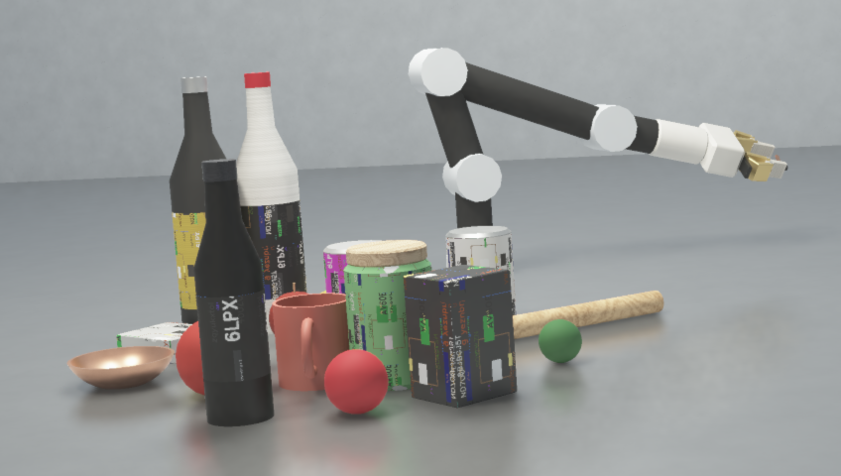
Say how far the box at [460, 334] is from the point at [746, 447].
0.29 m
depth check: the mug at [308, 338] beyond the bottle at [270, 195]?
no
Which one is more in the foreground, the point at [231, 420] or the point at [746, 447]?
the point at [746, 447]
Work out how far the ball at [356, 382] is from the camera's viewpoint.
1.25 m
